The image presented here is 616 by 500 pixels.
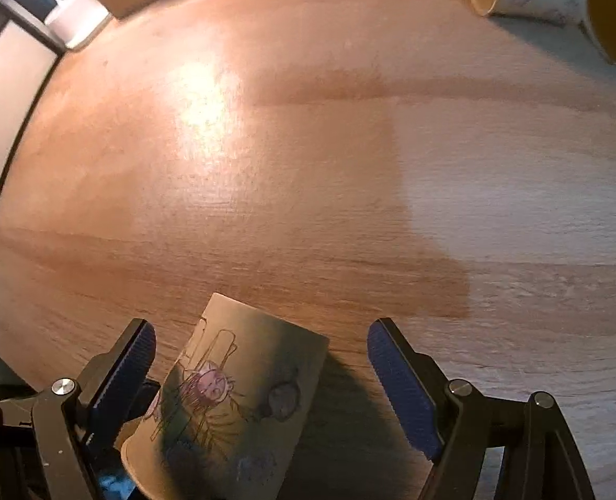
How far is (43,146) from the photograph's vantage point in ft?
0.930

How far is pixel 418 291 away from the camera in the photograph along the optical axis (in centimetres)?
14.9

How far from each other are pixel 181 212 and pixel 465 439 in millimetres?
193

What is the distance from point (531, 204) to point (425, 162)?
6.4cm

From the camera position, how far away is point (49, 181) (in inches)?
10.11

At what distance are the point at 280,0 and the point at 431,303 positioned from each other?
0.275 meters

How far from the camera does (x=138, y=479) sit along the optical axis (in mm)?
84

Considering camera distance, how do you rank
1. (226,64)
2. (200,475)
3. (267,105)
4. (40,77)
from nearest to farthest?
(200,475), (267,105), (226,64), (40,77)

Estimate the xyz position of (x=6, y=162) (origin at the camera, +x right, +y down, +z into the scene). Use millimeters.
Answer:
(-443, -129, 310)

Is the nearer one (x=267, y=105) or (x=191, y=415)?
(x=191, y=415)

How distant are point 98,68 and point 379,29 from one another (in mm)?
332

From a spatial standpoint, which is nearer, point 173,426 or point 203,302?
point 173,426

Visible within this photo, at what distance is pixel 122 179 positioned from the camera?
0.221 m

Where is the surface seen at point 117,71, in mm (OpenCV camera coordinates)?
(-204, -198, 270)

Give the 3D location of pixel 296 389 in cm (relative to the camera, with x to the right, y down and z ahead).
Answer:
(-0.3, 5.2, 11.2)

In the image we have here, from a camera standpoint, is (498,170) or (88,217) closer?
(498,170)

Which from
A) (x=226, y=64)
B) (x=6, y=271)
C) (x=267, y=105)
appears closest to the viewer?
(x=267, y=105)

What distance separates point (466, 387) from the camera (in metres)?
0.079

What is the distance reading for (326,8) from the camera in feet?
0.693

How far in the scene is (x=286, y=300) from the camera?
0.165 m

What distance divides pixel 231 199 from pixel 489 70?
7.44 inches

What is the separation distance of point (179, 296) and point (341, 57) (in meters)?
0.191

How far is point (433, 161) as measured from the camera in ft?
0.528
